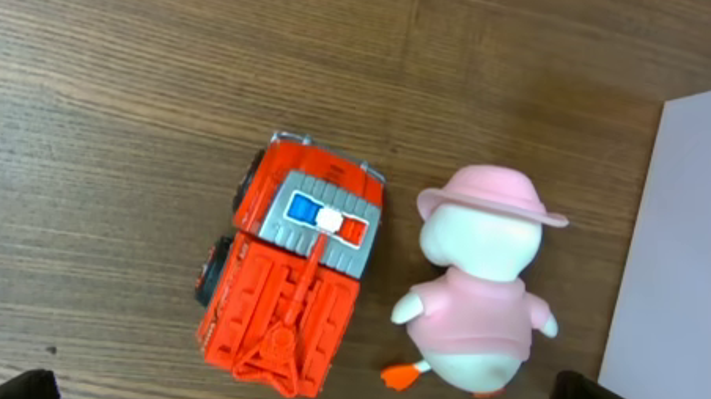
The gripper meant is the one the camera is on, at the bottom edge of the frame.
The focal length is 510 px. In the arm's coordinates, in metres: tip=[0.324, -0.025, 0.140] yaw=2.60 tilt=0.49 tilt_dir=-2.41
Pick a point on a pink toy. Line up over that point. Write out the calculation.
Pink toy: pixel (471, 314)
Going straight down, the gripper lands at: (264, 313)
Offset right in the image ≈ 0.092 m
Offset up in the image ≈ -0.007 m
Image right, in the arm's axes = (cos(yaw), sin(yaw)) = (cos(2.60), sin(2.60)) = (-0.857, 0.516)
Image up, in the arm's axes = (-sin(yaw), cos(yaw)) = (-0.516, -0.857)
Move = offset right * image right + offset up * image up = 0.092 * (-0.857, 0.516) + (-0.007) * (-0.516, -0.857) = (-0.075, 0.053) m
New position = tip + move = (0.324, -0.025) + (-0.075, 0.053) = (0.249, 0.028) m
Length of the move = sqrt((-0.075)^2 + 0.053^2) = 0.092 m
Already lined up (within 0.02 m)? 0.092 >= 0.02, so no
